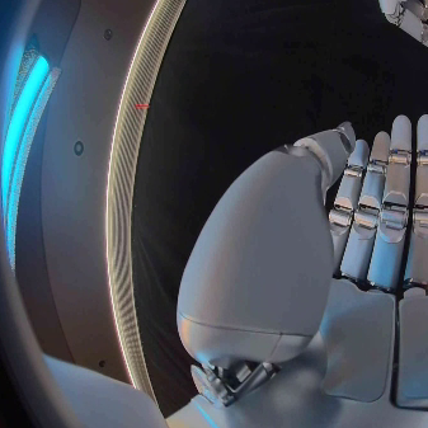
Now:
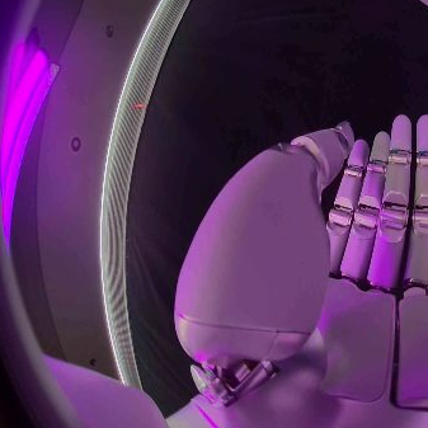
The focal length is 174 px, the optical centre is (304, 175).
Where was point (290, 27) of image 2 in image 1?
[289, 20]
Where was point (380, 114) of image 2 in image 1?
[382, 103]
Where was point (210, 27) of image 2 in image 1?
[209, 24]
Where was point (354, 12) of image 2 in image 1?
[354, 2]
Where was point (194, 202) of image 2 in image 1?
[199, 198]
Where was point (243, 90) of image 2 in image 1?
[244, 85]
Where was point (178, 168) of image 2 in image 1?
[182, 165]
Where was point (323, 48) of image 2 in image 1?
[323, 40]
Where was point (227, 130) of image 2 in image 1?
[230, 125]
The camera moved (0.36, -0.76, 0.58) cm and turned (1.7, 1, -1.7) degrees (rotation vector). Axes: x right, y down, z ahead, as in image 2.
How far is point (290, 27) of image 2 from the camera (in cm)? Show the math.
In image 1: (289, 20)
Lens distortion: too large to triangulate
Estimated depth ~ 75.9 cm
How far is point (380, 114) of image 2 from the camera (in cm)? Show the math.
In image 1: (382, 103)
Lens distortion: too large to triangulate
Estimated depth ~ 62.3 cm
